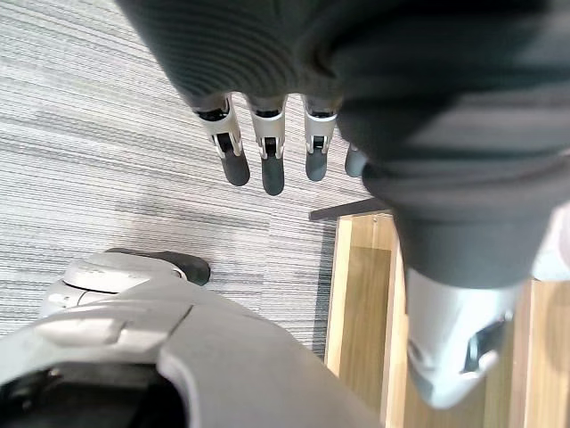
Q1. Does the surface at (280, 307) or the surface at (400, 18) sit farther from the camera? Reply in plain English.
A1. I think the surface at (280, 307).

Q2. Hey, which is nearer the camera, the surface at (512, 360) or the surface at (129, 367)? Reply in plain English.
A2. It looks like the surface at (129, 367) is nearer.

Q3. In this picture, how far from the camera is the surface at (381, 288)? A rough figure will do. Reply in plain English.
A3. Maybe 561mm.

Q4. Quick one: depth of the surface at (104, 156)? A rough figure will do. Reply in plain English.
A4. The depth is 473mm.

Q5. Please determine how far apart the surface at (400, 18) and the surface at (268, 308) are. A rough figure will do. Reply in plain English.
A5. Around 592mm.

